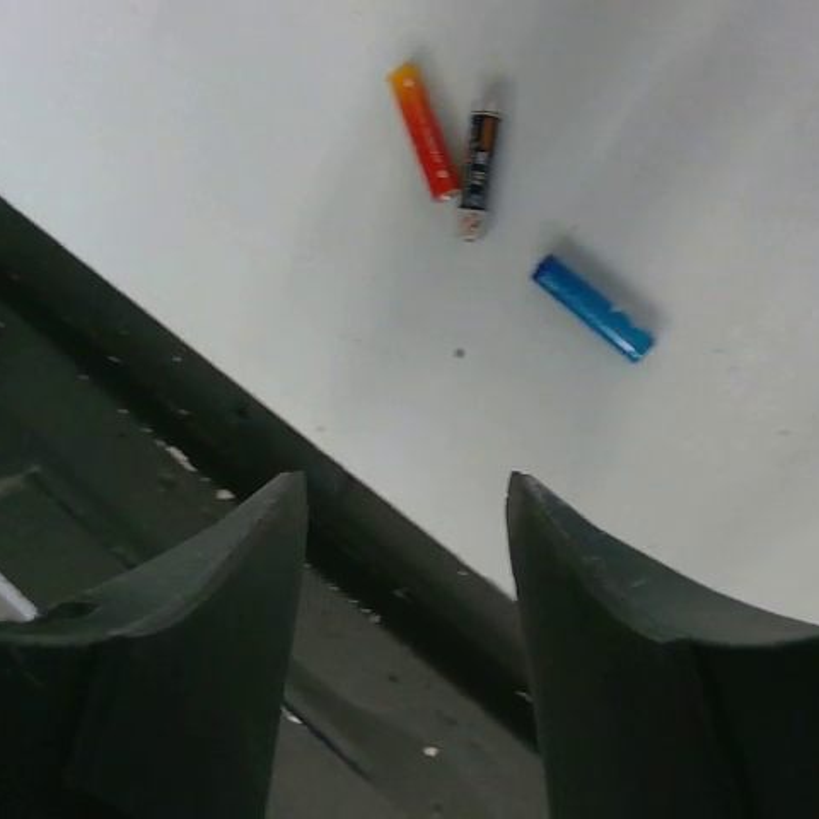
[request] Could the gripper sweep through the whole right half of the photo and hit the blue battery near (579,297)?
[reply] yes
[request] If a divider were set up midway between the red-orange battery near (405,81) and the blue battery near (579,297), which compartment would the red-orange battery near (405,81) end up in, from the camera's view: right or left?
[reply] left
